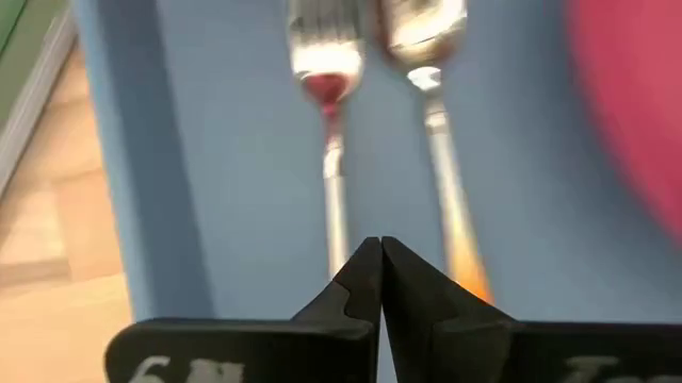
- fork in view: Y
